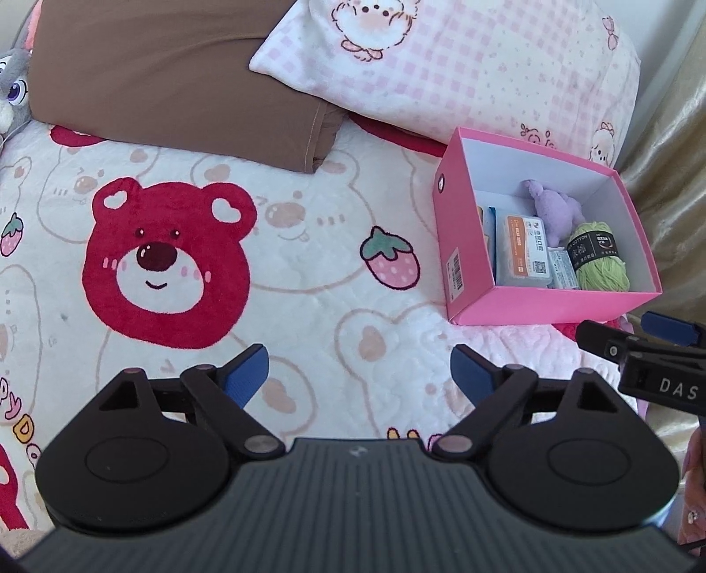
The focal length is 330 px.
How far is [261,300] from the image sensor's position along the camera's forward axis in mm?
334

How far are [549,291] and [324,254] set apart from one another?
0.239 m

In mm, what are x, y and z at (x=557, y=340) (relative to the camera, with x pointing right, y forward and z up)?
(257, 358, -87)

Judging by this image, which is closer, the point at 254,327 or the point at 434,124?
the point at 254,327

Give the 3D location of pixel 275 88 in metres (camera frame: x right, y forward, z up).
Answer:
(-0.101, 0.358, 0.229)

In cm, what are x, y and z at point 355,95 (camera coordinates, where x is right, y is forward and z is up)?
(-0.1, 36.2, 21.5)

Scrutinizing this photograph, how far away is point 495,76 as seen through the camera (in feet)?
1.255

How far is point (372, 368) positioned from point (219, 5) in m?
0.493

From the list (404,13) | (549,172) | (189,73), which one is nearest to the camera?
(404,13)

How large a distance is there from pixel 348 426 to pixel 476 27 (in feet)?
1.675

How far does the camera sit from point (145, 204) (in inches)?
13.97

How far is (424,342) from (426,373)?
0.108 ft

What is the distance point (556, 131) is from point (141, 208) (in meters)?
0.617

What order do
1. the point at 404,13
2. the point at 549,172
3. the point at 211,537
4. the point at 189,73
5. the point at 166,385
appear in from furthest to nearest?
1. the point at 549,172
2. the point at 189,73
3. the point at 404,13
4. the point at 166,385
5. the point at 211,537

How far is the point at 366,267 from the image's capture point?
0.367 meters

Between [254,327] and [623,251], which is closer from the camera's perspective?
[254,327]

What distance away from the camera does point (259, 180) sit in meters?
0.397

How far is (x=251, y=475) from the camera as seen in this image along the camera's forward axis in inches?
1.99

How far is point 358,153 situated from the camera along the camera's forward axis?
0.437m

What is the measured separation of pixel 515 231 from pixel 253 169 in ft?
1.101

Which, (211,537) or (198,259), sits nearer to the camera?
(211,537)

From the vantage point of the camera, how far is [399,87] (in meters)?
0.359

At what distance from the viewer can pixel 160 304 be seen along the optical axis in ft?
1.011
